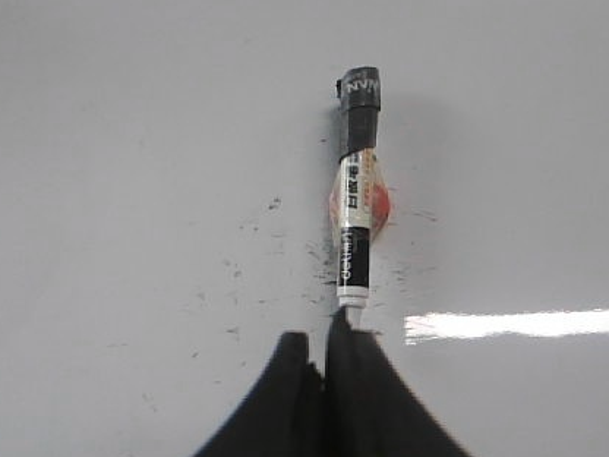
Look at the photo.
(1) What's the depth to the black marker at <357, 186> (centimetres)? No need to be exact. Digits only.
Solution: 33
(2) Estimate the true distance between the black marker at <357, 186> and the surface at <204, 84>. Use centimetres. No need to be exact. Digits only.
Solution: 11
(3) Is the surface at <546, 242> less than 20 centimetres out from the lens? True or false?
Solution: False
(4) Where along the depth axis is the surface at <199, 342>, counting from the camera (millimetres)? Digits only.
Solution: 351
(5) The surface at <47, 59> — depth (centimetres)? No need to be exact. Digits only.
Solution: 39
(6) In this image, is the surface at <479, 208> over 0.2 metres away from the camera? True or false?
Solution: True
